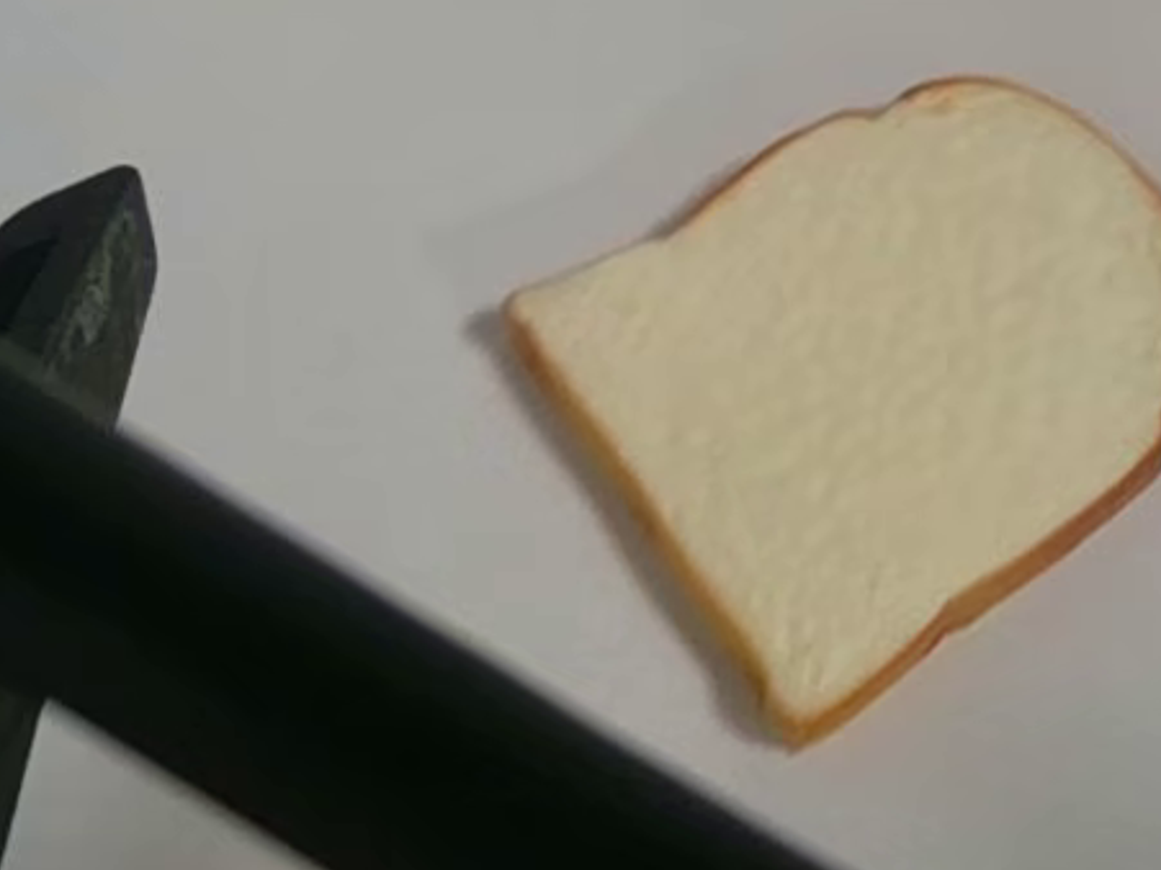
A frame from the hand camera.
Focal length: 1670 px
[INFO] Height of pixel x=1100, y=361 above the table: 20 mm.
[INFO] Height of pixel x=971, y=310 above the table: 20 mm.
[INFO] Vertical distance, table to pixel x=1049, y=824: 0 mm.
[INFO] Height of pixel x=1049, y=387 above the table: 20 mm.
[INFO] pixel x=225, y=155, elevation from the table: 0 mm.
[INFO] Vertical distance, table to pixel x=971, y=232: 20 mm.
